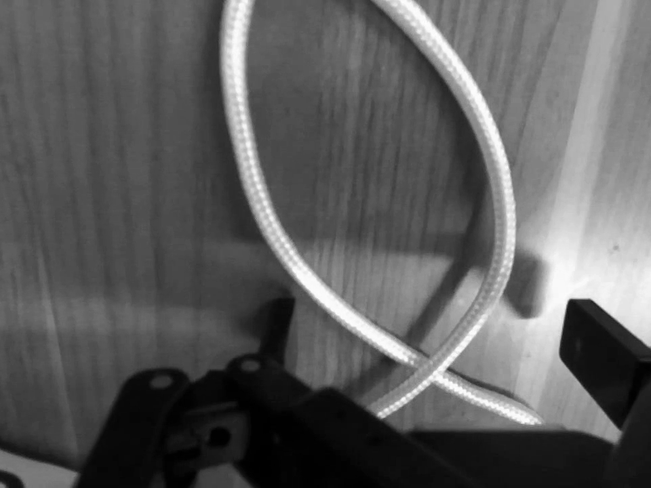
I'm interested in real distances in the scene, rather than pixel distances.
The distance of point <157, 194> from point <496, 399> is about 13.3 cm.
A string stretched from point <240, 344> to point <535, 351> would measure 10.3 cm.
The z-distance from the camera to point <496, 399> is 17.5 cm.
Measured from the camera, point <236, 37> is 12.7 cm away.
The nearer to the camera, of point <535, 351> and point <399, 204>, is point <399, 204>.
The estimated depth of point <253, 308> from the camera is 15.9 cm.
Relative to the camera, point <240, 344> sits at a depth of 16.3 cm.
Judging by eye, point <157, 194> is 14.4 cm from the camera.
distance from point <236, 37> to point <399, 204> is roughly 6.5 cm
